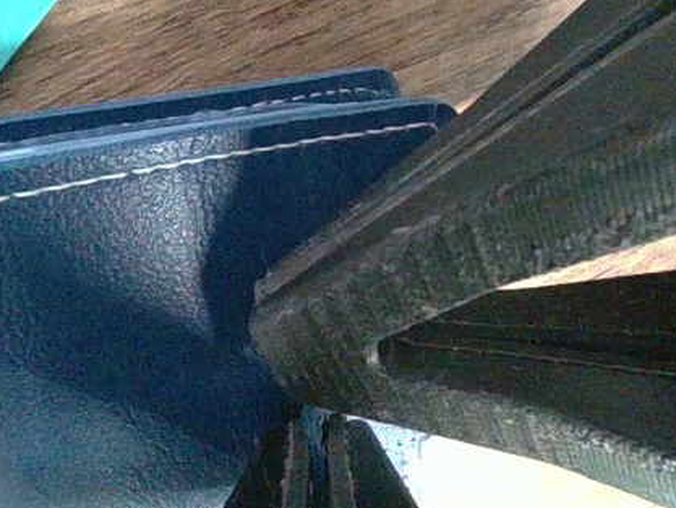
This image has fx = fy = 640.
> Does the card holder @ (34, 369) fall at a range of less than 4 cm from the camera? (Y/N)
N.
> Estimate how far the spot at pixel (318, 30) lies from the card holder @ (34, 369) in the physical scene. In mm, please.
52 mm.
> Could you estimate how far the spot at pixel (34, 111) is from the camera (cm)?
6.7 cm.
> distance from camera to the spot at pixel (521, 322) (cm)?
7.9 cm.
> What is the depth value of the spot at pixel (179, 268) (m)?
0.067 m.
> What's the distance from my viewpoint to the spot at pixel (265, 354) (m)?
0.074 m.
